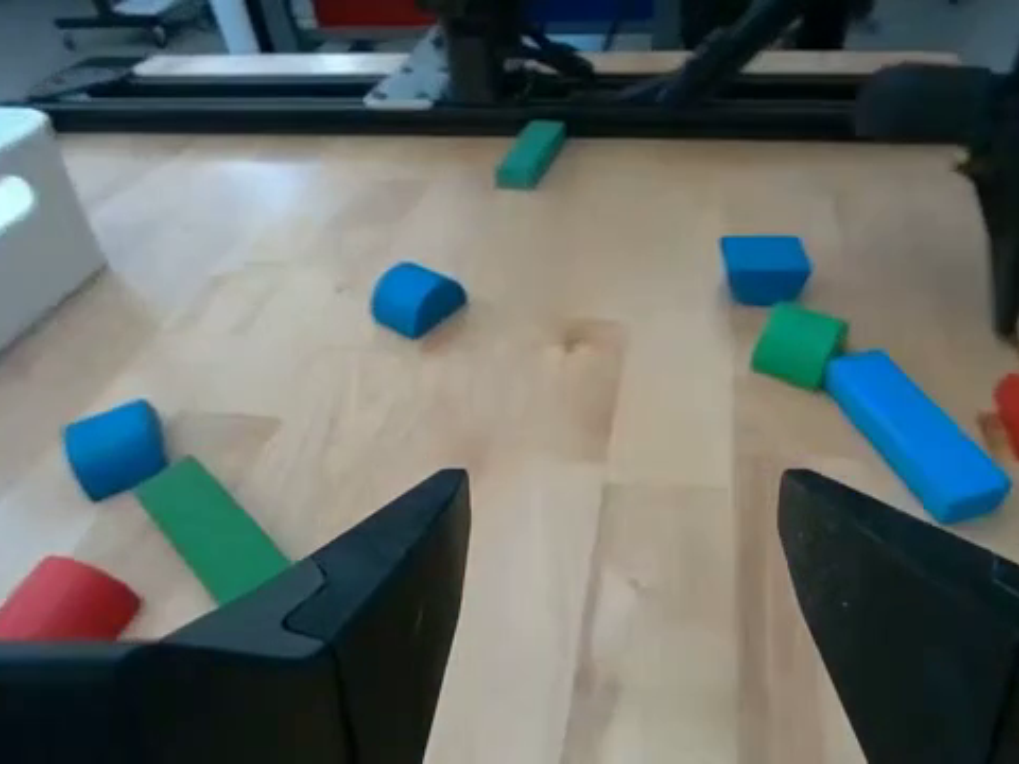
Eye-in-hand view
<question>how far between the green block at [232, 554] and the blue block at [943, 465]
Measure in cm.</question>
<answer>24.2cm</answer>
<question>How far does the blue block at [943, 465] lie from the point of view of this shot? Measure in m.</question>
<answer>0.235m</answer>
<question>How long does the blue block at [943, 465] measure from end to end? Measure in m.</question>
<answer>0.077m</answer>
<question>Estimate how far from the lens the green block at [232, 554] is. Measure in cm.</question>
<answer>22.5cm</answer>
